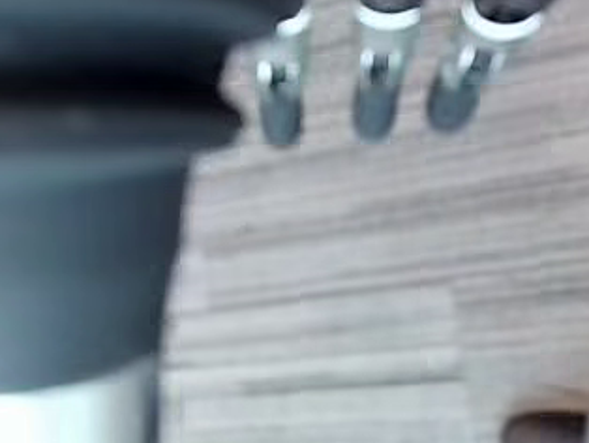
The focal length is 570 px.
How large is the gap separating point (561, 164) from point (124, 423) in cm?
56.2

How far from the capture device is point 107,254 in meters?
0.062

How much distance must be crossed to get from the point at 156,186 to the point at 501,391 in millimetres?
546

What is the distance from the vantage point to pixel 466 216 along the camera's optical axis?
1.900 feet

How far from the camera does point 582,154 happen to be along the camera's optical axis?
0.559 metres

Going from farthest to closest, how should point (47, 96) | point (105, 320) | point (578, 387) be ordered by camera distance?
point (578, 387) → point (105, 320) → point (47, 96)

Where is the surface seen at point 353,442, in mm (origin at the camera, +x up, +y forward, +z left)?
(-227, 570, -60)

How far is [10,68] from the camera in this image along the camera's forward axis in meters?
0.048

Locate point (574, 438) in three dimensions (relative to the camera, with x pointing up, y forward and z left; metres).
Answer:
(-0.197, 0.508, -0.255)

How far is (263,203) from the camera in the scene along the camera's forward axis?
0.652m

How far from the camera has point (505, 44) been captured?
0.131 meters

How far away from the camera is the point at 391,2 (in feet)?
0.376

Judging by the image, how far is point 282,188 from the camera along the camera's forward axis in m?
0.649

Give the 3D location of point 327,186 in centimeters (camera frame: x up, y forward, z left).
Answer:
(3.8, 63.3, -3.6)

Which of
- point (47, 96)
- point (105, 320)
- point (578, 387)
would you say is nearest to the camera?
point (47, 96)

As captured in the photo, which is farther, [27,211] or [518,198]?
[518,198]

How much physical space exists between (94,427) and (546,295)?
1.749ft

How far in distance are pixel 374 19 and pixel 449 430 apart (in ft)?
1.661

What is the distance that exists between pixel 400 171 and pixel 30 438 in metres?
0.557

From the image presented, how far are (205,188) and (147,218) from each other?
2.048ft

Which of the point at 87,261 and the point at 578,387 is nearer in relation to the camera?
the point at 87,261

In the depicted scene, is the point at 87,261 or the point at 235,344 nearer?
the point at 87,261

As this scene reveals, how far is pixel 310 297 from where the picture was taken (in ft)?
2.004
